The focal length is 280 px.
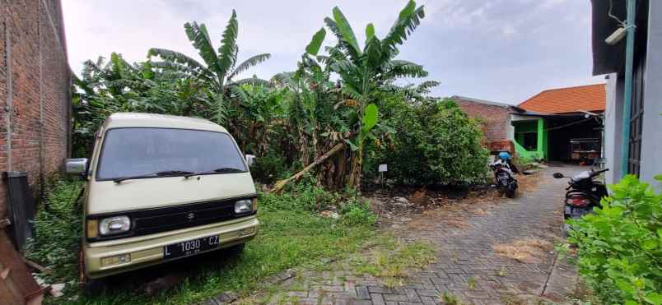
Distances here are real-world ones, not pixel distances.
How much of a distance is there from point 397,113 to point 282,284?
6408 mm

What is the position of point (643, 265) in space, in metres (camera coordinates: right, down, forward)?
(1.79, 0.65, 1.61)

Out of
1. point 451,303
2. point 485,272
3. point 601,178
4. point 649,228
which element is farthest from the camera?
point 601,178

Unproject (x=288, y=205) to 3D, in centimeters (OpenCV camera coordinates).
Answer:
(-91, 115, 605)

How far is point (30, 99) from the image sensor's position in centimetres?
511

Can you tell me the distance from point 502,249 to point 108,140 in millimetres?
5462

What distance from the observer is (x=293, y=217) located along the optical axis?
547 cm

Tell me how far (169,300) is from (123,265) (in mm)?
544

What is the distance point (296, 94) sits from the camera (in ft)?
23.6

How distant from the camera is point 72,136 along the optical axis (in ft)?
33.7

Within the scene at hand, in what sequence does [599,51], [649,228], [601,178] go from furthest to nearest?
[601,178], [599,51], [649,228]

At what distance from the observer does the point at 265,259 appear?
362 cm

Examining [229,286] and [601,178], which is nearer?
[229,286]

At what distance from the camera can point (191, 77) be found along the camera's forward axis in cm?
774

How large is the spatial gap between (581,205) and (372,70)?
4.64 meters

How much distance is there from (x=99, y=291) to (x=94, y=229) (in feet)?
2.89

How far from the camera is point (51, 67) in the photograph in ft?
22.7

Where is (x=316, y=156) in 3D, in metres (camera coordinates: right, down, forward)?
(-0.37, 0.11, 7.30)

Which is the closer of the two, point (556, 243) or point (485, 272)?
point (485, 272)

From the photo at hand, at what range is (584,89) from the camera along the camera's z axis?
785 inches

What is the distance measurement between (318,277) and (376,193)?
5.16 meters

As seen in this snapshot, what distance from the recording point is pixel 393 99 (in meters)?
8.14
